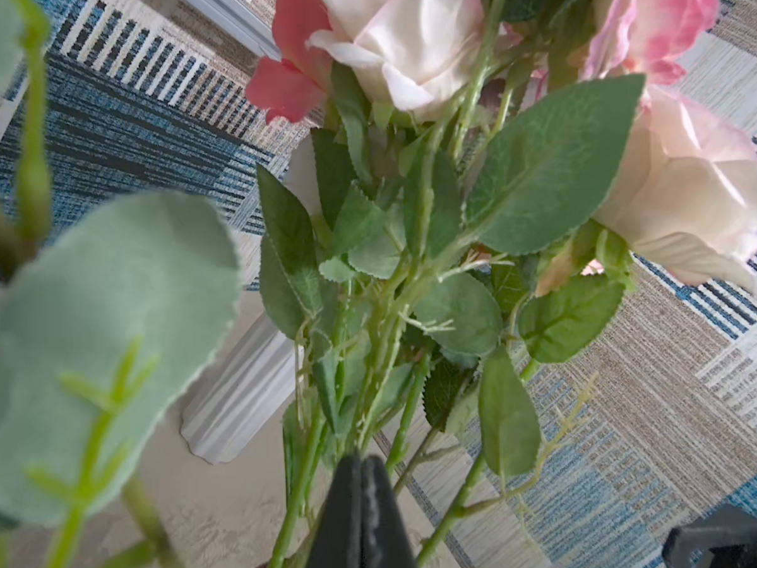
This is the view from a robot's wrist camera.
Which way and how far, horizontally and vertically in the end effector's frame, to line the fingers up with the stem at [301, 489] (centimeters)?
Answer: To center the stem at [301, 489] on the tool axis, the gripper moves 2.7 centimeters left and 7.5 centimeters down.
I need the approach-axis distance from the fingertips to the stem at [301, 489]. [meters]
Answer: Along the gripper's pointing direction, the stem at [301, 489] lies ahead of the fingertips by 0.049 meters.
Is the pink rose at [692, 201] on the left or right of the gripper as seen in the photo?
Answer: The side of the gripper that the pink rose at [692, 201] is on is the right.
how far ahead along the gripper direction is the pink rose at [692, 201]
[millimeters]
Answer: Moving straight along its axis, the tool tip reaches the level of the pink rose at [692, 201] after 69 millimeters.
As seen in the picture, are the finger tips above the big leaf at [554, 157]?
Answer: No.
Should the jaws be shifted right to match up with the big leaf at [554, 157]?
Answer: Yes.
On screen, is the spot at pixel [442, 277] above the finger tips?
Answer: Yes.
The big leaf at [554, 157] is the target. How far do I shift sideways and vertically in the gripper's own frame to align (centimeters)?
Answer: To center the big leaf at [554, 157] on the tool axis, the gripper moves 4.9 centimeters right and 5.6 centimeters up.
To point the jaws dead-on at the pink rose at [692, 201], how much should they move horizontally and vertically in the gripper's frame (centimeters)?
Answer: To line the gripper up with the pink rose at [692, 201] in its own frame, it should move 10.9 centimeters right and 3.5 centimeters up.
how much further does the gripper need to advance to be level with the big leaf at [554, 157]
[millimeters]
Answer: For the fingertips to be even with the big leaf at [554, 157], the arm must advance 46 millimeters.
